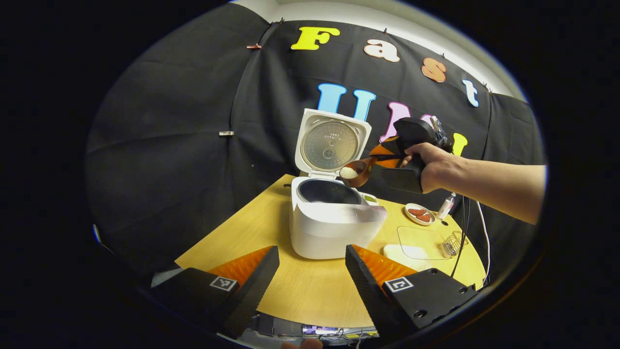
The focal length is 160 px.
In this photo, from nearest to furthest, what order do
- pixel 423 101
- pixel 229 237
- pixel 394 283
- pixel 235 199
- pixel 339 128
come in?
1. pixel 394 283
2. pixel 229 237
3. pixel 339 128
4. pixel 423 101
5. pixel 235 199

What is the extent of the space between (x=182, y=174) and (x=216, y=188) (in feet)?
0.99

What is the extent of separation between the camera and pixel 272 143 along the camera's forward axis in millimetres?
909

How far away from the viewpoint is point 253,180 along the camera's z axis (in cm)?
100.9

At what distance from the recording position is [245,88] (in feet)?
2.45

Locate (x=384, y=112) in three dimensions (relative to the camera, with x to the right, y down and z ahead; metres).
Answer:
(0.418, -0.427, 0.738)

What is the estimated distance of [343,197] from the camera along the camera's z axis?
1.696 feet

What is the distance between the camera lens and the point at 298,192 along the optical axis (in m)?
0.44

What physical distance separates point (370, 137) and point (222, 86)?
3.020 ft

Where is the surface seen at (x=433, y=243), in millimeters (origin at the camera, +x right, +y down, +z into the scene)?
(532, 323, 455)

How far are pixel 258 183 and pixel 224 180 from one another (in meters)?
0.24

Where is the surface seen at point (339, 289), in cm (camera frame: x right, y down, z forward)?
(6.6, 29.5, 26.8)

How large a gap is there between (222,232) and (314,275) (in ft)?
0.96

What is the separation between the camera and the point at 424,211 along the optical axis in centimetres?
72.0

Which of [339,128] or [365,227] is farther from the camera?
[339,128]

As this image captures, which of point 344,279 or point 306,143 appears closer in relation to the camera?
point 344,279

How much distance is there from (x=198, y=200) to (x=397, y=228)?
1.05 m

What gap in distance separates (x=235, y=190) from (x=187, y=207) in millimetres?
388

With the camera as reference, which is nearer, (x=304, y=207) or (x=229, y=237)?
(x=304, y=207)

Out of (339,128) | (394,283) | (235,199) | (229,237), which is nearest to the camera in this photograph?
(394,283)

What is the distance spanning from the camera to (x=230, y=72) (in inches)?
23.74

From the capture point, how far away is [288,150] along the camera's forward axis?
0.92 metres

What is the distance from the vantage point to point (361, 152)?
527 mm
